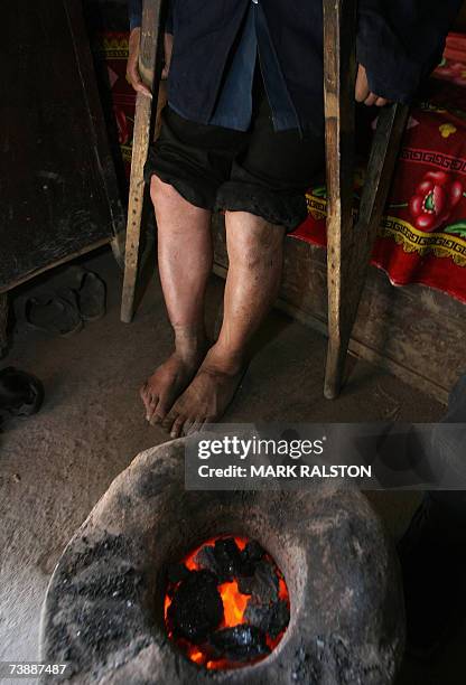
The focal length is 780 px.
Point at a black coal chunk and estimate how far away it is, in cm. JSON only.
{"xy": [196, 607], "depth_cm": 127.4}
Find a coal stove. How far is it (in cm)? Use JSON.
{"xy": [225, 588], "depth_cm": 130.5}
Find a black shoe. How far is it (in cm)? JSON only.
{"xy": [54, 312], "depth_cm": 212.5}
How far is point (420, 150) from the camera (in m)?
1.57
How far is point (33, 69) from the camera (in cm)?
173.1
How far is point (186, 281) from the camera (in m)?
1.78
